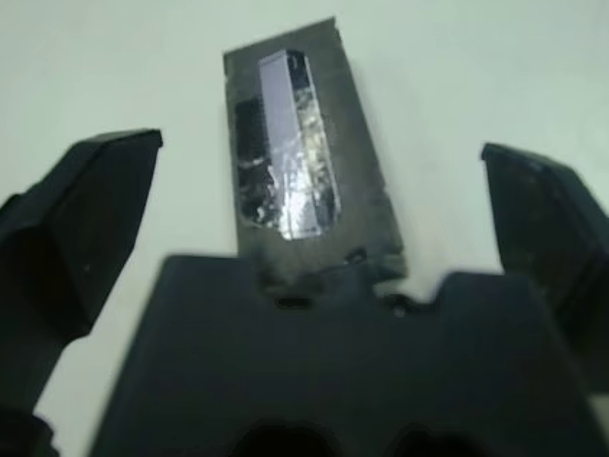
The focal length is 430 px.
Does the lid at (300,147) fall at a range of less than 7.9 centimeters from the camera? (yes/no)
No.
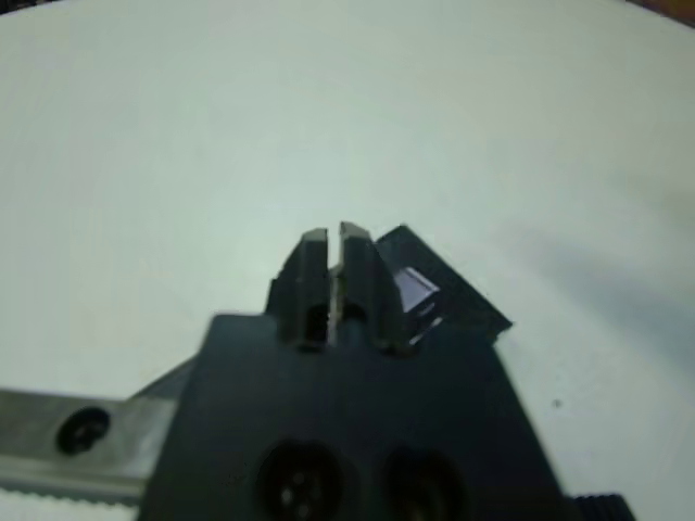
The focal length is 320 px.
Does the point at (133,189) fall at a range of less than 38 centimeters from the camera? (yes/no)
Yes.
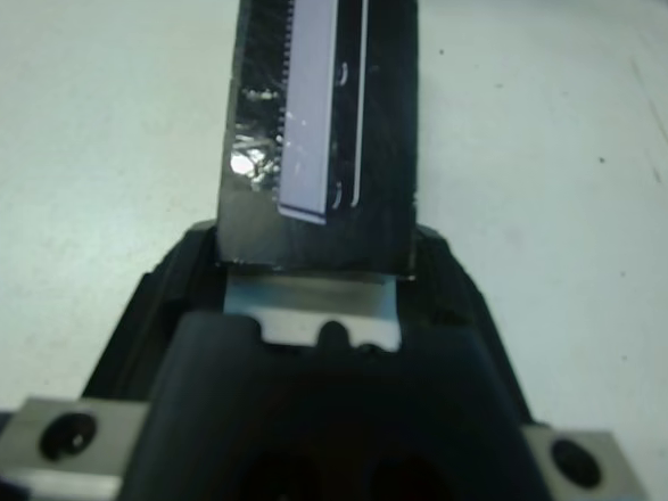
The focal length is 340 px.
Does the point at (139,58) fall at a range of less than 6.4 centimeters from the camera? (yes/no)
No.
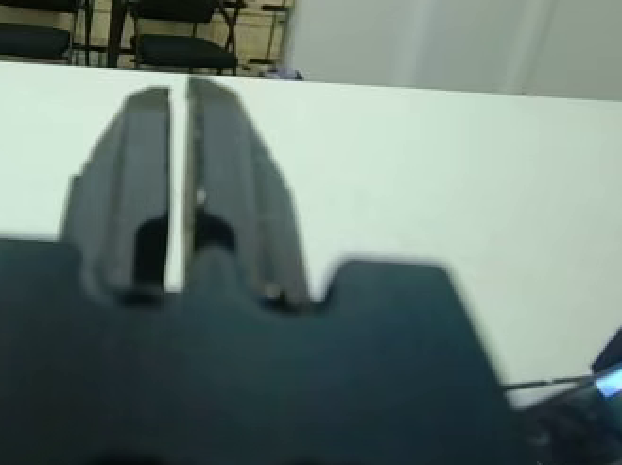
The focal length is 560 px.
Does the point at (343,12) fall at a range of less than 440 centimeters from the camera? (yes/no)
Yes.
